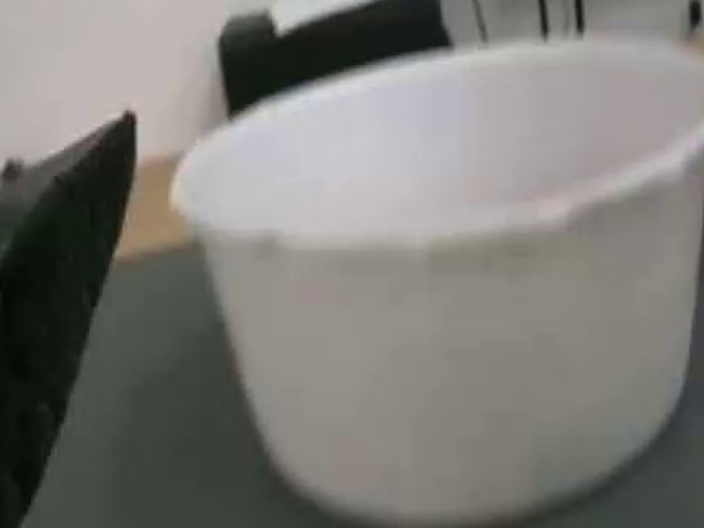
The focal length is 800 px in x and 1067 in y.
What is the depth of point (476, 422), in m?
0.254
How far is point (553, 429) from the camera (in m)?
0.261
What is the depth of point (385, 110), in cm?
42.9
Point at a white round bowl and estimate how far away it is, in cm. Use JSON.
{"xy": [455, 238], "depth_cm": 22.8}
